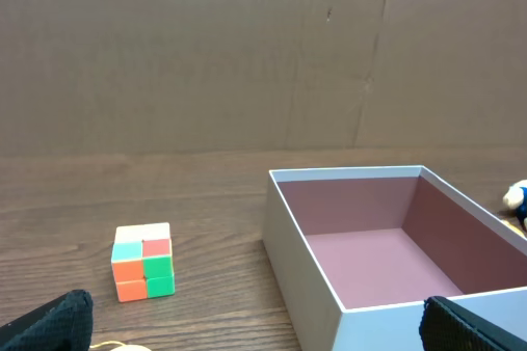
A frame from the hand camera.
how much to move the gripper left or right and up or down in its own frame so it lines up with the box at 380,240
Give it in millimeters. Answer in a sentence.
Aligning the claw with the box at 380,240 in the tool frame takes 150 mm to the right and 168 mm down.
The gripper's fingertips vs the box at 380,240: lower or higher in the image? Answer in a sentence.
The gripper's fingertips are lower in the image.
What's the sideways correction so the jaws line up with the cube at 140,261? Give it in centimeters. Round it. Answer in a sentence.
The side offset from the fingertips to the cube at 140,261 works out to 10 cm to the left.
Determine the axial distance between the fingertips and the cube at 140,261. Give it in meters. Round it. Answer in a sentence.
Looking down the gripper's axis, the fingertips are behind the cube at 140,261 by 0.16 m.
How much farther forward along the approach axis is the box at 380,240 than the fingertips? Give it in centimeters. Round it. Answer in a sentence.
For the fingertips to be even with the box at 380,240, the arm must advance 27 cm.
